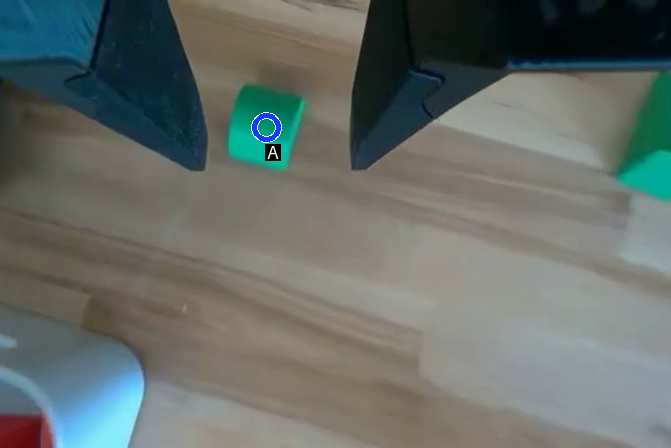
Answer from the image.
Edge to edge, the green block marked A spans thirty-three millimetres.
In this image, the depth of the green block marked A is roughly one hundred ninety-three millimetres.
